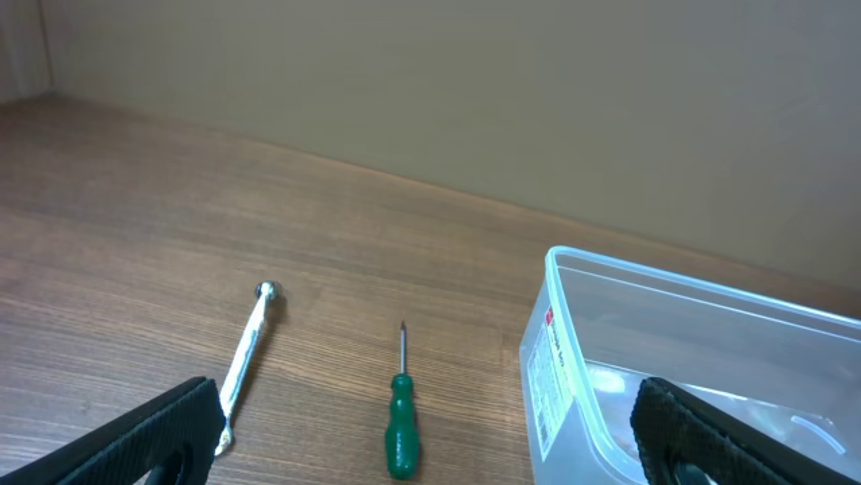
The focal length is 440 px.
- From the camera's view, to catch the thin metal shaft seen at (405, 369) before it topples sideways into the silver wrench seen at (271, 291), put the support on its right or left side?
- Left.
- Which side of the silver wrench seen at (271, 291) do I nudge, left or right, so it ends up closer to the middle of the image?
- Left.
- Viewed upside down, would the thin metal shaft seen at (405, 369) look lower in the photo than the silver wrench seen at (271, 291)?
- No.
